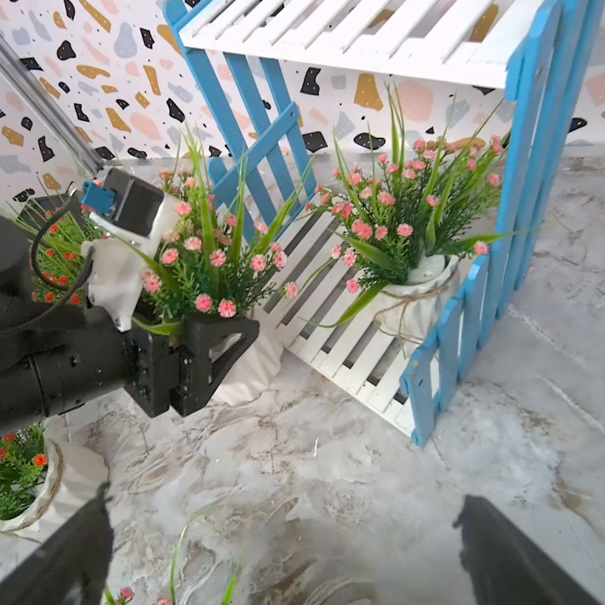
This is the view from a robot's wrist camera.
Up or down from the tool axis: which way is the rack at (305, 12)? up
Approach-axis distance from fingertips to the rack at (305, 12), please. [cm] 27.5 centimetres
